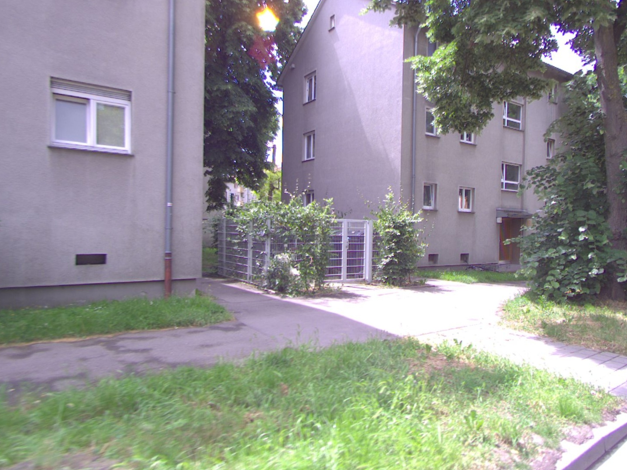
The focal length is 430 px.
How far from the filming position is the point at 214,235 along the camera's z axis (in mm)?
13513

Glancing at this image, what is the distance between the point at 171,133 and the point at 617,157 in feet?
27.7

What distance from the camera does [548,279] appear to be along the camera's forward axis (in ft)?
29.6

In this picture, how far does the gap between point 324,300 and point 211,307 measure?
8.47 feet

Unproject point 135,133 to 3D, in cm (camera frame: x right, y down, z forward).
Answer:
(-307, -168, 767)

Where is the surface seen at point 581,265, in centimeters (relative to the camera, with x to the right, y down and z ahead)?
(526, 58, 826)

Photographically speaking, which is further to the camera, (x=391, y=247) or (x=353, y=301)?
(x=391, y=247)

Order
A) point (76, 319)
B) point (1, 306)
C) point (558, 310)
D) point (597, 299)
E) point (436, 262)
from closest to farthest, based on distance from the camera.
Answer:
1. point (76, 319)
2. point (1, 306)
3. point (558, 310)
4. point (597, 299)
5. point (436, 262)

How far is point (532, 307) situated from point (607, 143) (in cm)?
371

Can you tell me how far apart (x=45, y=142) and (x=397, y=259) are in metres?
7.89

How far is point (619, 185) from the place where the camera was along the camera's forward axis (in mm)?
8101

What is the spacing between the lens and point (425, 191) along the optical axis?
17770 millimetres

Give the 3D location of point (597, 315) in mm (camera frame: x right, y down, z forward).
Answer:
(4622, 1260, 6845)

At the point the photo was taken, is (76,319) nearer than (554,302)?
Yes

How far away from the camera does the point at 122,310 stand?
20.5ft

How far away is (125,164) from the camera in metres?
7.58

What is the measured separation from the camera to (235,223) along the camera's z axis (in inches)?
475

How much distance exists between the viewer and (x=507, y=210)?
1856 cm

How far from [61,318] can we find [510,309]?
281 inches

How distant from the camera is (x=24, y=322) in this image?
210 inches

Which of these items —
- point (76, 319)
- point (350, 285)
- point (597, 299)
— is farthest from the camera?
point (350, 285)

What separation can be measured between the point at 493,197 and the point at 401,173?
5.41 m

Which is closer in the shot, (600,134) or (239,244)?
(600,134)
